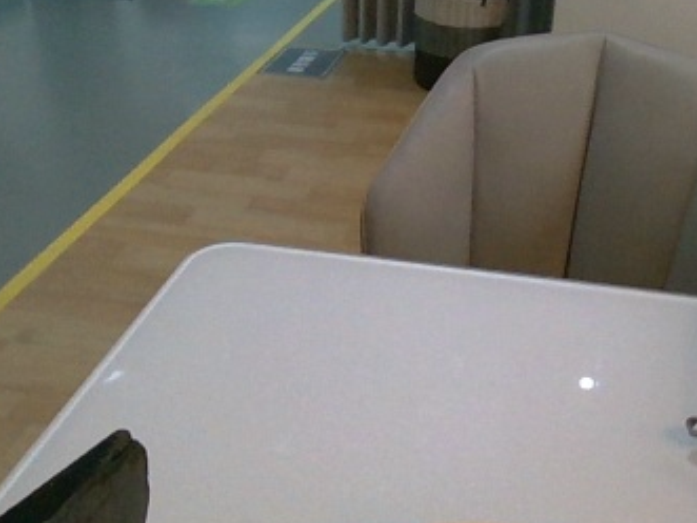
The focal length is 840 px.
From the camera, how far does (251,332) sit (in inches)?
29.65

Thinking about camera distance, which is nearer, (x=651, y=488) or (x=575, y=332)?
(x=651, y=488)

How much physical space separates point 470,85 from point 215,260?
1.078 ft

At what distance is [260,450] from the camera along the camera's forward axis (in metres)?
0.618

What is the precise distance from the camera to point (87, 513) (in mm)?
85

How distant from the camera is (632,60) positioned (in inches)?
34.77

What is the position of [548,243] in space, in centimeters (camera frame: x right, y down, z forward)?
(22.9, -2.0, 94.8)

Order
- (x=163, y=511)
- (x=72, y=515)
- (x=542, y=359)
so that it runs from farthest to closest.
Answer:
(x=542, y=359), (x=163, y=511), (x=72, y=515)

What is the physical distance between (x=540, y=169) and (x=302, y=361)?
373mm

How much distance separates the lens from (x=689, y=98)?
2.841ft

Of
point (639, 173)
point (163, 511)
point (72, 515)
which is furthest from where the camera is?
point (639, 173)

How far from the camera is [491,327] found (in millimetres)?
757

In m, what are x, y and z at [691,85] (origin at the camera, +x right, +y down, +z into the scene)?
(0.361, -0.185, 0.865)

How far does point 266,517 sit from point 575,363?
0.974 ft

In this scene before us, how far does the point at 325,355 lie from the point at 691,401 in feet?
0.994

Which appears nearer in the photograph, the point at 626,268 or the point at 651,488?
the point at 651,488

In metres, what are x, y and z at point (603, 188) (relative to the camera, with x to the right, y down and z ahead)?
(0.283, -0.080, 0.917)

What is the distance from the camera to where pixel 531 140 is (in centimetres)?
91.1

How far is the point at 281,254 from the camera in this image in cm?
88.5

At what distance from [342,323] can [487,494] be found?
246mm

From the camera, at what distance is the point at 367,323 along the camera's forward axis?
0.767 meters

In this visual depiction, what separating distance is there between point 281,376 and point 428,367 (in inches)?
4.82

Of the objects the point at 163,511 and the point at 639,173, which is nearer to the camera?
the point at 163,511
